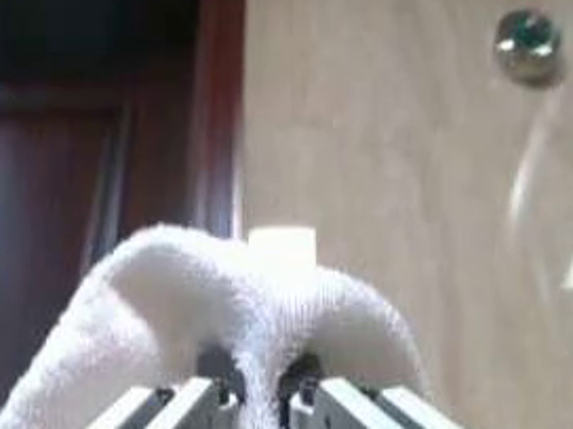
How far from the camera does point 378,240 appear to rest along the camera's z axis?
33.61 inches

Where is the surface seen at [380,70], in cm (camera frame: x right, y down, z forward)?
(13.4, -15.8, 99.9)

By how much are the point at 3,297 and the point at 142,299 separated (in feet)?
2.547

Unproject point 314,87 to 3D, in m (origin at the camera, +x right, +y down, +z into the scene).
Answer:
(0.039, -0.138, 0.983)

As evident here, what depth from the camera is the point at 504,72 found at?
1000 mm

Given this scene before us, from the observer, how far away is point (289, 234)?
2.805 ft

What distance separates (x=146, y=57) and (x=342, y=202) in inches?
18.16

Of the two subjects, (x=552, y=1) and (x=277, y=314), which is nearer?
(x=277, y=314)

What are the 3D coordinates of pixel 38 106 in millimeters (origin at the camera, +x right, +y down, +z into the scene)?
(-416, -137, 1110)

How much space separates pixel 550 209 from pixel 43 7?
82.0cm

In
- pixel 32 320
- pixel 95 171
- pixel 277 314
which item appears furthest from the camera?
pixel 95 171

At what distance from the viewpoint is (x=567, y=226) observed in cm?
86.7

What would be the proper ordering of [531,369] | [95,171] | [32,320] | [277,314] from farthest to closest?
[95,171] > [32,320] > [531,369] > [277,314]

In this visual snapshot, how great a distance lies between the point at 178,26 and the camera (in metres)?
1.145

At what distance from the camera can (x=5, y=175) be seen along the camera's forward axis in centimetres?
103.3

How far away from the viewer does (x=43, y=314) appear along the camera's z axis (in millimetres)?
909

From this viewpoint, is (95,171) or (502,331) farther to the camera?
(95,171)

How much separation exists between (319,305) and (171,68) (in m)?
0.975

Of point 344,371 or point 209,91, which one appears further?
point 209,91

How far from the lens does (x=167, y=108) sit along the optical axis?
1.110m

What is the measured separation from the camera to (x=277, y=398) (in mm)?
211

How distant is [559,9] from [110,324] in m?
0.998

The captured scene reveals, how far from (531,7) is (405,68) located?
22.8 centimetres
